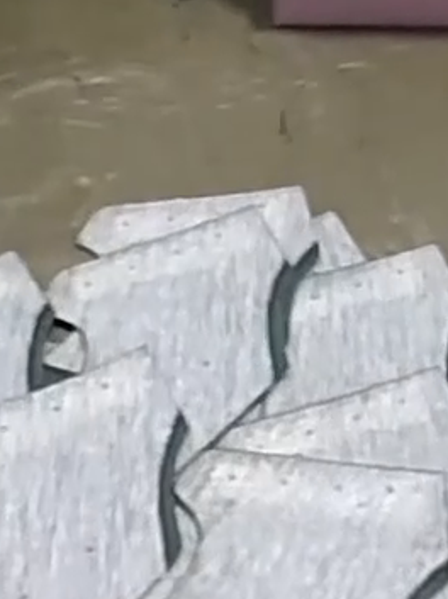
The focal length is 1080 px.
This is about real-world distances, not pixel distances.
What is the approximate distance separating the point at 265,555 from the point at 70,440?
8.9 cm

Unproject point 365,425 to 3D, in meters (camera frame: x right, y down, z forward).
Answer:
(0.059, 0.052, 0.455)

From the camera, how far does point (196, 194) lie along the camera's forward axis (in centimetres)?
52.3

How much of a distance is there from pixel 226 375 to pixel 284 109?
0.160m

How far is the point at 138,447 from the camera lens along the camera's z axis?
0.441 metres

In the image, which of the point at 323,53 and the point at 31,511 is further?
the point at 323,53

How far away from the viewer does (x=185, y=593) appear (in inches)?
16.27

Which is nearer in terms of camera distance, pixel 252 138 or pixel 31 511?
pixel 31 511

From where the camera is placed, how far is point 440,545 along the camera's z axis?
1.411 feet

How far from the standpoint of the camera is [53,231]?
1.669 feet

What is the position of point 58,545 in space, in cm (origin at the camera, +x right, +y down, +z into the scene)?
(-6.1, 9.0, 42.0)

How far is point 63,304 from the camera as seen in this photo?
482 mm

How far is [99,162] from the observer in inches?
20.97

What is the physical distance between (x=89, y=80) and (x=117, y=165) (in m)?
0.056

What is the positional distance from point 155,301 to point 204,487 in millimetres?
90

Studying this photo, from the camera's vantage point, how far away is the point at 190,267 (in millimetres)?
492

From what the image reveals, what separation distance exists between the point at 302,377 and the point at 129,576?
0.108 meters

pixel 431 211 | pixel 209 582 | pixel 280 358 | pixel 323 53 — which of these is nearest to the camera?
pixel 209 582

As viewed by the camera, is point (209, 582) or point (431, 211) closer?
point (209, 582)

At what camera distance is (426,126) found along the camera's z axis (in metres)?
0.552

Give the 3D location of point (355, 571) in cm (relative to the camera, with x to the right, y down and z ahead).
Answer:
(5.0, 10.2, 42.2)

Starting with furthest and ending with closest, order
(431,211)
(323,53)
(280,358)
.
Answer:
1. (323,53)
2. (431,211)
3. (280,358)

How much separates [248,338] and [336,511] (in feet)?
0.271
